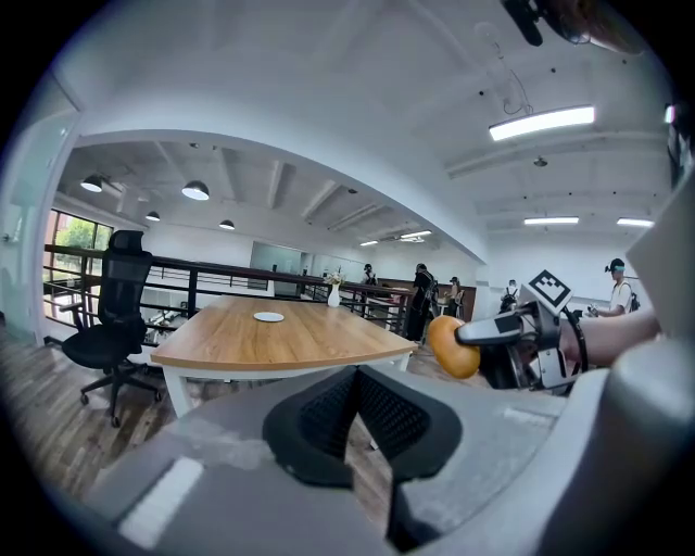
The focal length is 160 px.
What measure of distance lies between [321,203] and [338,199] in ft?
2.135

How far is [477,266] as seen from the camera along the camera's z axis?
4249 mm

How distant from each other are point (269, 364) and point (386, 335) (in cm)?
63.3

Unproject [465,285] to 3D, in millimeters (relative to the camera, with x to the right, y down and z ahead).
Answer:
(3564, 164, 4443)

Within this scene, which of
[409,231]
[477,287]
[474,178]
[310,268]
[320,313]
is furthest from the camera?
[310,268]

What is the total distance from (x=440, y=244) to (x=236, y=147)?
5952 mm

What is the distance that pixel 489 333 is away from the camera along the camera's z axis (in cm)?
15.5

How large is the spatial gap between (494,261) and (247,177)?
25.008 feet

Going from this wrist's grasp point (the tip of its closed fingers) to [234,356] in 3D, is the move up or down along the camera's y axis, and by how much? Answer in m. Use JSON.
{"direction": "down", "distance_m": 0.172}

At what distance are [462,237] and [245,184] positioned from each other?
6.095 metres

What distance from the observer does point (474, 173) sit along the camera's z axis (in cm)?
243.5

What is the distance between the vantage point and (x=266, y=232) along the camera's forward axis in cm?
574.8

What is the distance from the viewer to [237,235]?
17.834 ft

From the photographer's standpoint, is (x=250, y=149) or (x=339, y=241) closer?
(x=250, y=149)

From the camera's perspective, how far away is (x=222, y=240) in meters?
5.163

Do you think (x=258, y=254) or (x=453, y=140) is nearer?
(x=453, y=140)

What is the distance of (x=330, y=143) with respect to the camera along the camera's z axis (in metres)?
1.521

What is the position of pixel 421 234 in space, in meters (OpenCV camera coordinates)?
(2.270, -1.438, 4.804)

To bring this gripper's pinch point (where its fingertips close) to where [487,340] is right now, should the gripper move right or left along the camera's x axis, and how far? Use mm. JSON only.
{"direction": "right", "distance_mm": 155}

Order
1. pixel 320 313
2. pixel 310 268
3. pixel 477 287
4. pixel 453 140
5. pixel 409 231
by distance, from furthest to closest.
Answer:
1. pixel 310 268
2. pixel 409 231
3. pixel 477 287
4. pixel 453 140
5. pixel 320 313

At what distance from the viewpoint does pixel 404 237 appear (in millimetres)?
5276

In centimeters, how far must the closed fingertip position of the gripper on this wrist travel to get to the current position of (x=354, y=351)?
54.8

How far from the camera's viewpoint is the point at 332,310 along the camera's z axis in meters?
1.313

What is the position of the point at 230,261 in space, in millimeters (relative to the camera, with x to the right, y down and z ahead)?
(-4459, -699, 5362)

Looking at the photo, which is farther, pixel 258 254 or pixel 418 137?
pixel 258 254

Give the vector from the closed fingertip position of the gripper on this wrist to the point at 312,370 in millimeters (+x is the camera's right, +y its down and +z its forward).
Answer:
(-125, 234, 362)

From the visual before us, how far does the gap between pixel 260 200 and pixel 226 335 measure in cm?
628.2
